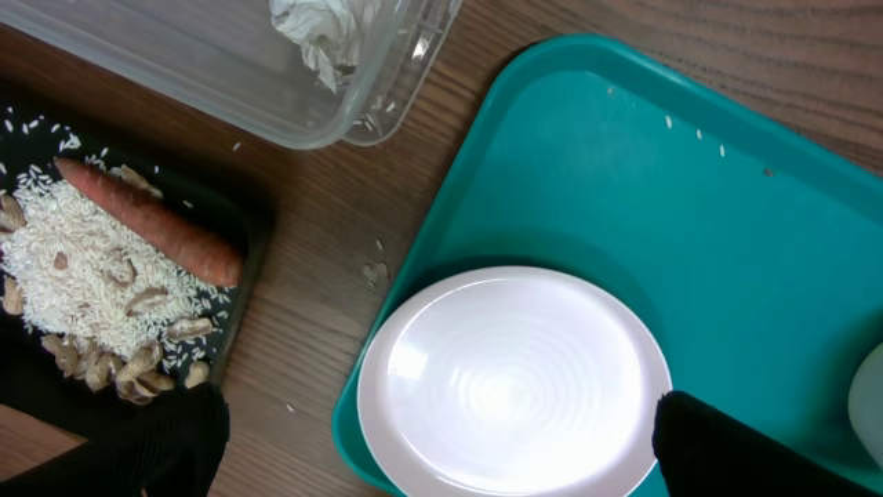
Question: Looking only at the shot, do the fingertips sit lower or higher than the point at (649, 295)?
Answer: lower

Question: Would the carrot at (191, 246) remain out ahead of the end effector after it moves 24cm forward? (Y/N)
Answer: N

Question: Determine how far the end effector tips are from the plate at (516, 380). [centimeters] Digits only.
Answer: 20.2

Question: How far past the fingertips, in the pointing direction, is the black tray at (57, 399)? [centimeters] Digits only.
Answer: 15.4

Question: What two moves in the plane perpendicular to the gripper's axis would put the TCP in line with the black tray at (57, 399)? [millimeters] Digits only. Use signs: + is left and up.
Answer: [+261, -152]

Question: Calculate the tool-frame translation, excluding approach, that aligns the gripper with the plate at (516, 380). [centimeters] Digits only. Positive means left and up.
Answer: [-4.7, -12.7]

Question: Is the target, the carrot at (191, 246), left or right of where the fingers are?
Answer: left

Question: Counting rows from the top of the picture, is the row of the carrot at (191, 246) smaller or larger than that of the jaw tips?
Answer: smaller

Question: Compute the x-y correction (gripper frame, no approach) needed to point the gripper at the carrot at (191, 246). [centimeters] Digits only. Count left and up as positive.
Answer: [+13.9, -3.4]

